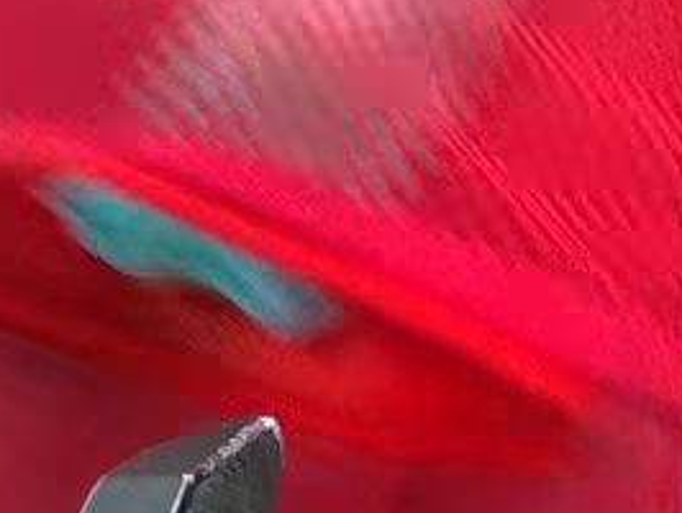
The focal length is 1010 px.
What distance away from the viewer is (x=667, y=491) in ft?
0.386

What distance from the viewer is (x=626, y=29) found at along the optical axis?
166mm

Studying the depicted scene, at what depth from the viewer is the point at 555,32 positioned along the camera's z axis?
164 millimetres

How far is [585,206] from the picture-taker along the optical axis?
0.455 ft

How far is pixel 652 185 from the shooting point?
0.472ft

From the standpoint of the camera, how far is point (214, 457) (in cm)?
8.2

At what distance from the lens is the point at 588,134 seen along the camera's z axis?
0.487ft

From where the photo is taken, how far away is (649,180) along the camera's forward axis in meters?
0.144
